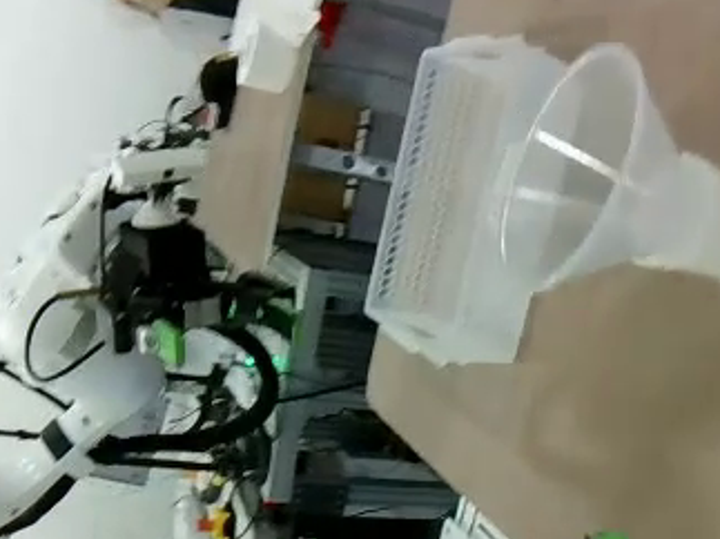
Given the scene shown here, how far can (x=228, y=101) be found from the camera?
2436 millimetres

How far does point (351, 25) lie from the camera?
11.963ft

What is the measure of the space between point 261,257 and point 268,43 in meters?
0.465

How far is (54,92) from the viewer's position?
430.2 cm

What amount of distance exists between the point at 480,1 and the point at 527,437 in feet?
1.690

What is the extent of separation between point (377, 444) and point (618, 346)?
189.5cm

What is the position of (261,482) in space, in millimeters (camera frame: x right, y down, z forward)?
(-244, 514, 1916)

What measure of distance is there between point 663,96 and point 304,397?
1.385m

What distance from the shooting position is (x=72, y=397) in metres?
0.743

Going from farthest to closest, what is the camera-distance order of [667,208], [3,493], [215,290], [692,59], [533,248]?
[3,493]
[215,290]
[692,59]
[533,248]
[667,208]

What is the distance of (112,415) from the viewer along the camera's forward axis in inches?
29.22

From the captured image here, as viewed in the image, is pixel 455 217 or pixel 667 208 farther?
pixel 455 217

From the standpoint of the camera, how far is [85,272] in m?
0.645

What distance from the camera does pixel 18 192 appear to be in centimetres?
430.5

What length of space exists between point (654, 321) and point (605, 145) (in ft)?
0.863

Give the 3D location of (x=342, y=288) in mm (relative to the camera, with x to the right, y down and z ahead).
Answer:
(-43, 44, 1912)

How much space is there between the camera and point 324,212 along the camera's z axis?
12.325 ft

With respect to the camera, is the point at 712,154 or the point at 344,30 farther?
the point at 344,30

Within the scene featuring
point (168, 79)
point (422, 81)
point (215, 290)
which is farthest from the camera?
point (168, 79)

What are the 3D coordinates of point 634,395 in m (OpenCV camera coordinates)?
(0.197, 0.088, 0.552)

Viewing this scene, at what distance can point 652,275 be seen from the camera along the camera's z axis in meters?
0.558

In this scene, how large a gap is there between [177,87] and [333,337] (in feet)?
8.690

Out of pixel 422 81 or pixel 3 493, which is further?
pixel 422 81
